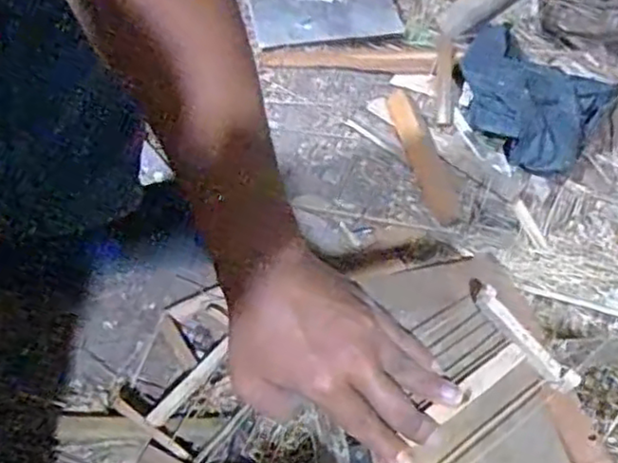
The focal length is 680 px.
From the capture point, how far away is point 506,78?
36.22 inches

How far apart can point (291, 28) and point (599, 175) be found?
51.2 cm

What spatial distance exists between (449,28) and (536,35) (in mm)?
141

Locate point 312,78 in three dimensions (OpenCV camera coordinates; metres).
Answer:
(0.008, -0.227, 1.024)

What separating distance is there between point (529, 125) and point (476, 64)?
0.157 m

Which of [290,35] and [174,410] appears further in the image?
[290,35]

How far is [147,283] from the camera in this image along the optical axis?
807 mm

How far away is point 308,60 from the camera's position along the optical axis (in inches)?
41.28

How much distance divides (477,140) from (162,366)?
0.508 meters

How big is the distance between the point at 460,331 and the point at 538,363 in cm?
6.2

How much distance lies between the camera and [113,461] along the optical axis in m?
0.661

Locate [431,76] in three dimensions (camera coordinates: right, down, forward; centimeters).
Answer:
(18.6, -23.4, 101.8)

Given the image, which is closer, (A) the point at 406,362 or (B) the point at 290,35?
(A) the point at 406,362

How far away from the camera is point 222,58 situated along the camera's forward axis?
40.2 cm

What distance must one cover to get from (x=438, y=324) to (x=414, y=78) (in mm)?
593

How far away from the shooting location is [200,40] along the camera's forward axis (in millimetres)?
391

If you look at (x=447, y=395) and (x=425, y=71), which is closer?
(x=447, y=395)

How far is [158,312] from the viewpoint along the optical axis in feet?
2.593

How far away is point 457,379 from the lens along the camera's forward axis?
473mm

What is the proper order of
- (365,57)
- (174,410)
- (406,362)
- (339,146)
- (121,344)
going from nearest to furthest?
(406,362) < (174,410) < (121,344) < (339,146) < (365,57)

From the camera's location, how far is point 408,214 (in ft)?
2.814

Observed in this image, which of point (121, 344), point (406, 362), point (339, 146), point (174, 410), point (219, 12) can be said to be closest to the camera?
point (219, 12)

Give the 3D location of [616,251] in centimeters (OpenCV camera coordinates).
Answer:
(39.6, 2.6, 83.3)
